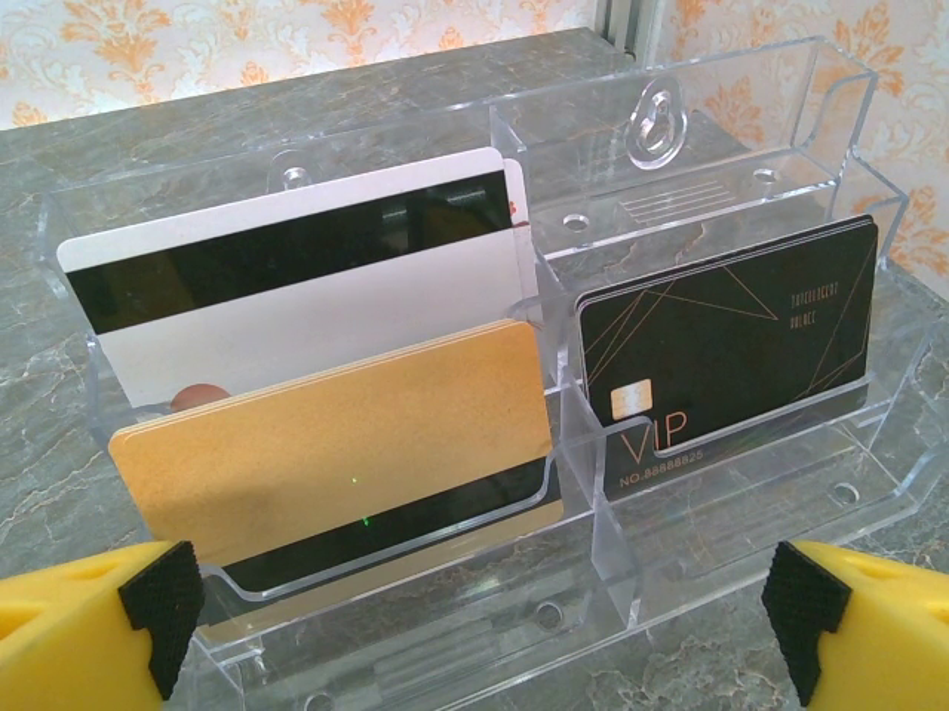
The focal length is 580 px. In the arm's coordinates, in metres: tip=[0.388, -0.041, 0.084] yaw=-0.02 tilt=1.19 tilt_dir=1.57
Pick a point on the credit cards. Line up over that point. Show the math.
Credit cards: at (334, 430)
Spot straight below the gripper: (497, 676)
Offset right in the picture ~ -0.032 m
Offset up in the picture ~ 0.032 m
Picture right, in the arm's axes = (cos(yaw), sin(yaw)) = (cos(-0.02), sin(-0.02)) = (1.000, -0.020)
Picture up, in the arm's axes = (-sin(yaw), cos(yaw)) = (0.020, 1.000)
Move = offset right * picture right + offset up * picture up = -0.032 * (1.000, -0.020) + 0.032 * (0.020, 1.000) = (-0.031, 0.033) m
Target = tip + move = (0.388, -0.041) + (-0.031, 0.033) = (0.357, -0.008) m
Length of the move = sqrt((-0.031)**2 + 0.033**2) = 0.045 m
Already lined up (within 0.02 m)? 0.045 >= 0.02, so no
